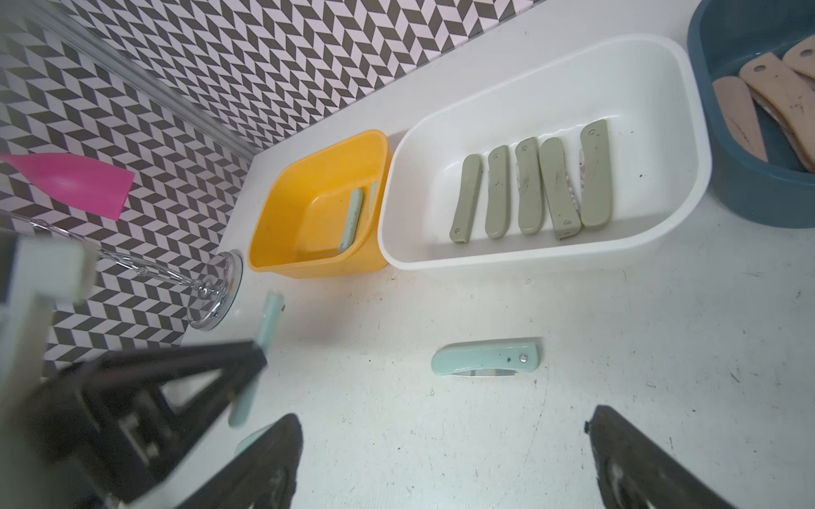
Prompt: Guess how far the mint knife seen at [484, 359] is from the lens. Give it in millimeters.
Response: 241 millimeters.

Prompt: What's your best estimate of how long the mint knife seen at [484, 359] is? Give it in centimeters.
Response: 9.7 centimeters.

